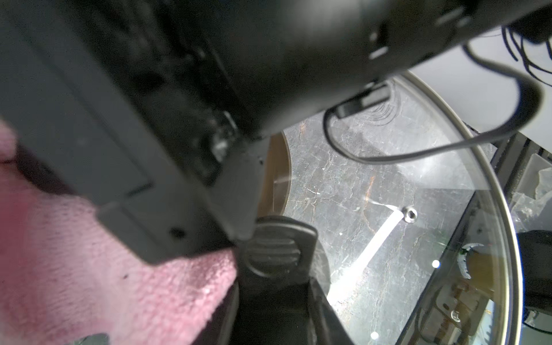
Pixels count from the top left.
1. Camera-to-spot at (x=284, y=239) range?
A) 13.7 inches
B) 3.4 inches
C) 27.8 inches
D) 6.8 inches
B)
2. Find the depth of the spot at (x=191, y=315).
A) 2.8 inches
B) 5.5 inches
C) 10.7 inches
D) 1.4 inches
A)
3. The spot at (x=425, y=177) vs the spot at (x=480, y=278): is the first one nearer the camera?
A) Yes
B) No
B)
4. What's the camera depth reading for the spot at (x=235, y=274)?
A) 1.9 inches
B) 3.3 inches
B)
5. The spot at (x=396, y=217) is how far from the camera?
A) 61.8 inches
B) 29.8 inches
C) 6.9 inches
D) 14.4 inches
D)
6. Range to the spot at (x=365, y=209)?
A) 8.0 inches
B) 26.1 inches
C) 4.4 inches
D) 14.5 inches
D)
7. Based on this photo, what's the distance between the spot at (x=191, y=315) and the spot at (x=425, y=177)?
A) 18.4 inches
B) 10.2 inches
A)
